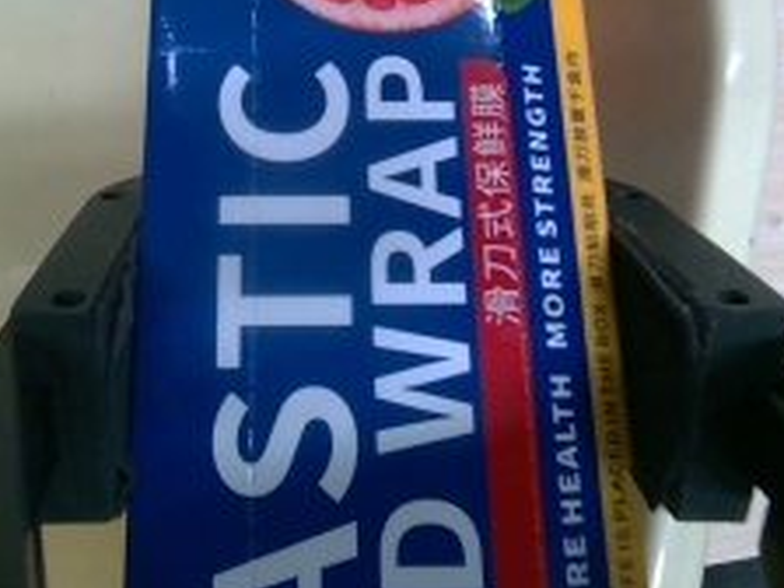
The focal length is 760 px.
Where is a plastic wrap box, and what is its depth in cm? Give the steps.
Location: (358, 288)
Edge pixels: (145, 182), (603, 182)
Apparent size = 603 - 145 = 458 px
Physical size: about 5.0 cm
Distance = focal length * physical size / apparent size = 760 * 5.0 / 458 = 8.3 cm
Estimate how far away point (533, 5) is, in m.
0.09
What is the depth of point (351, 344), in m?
0.08
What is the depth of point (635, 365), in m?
0.08
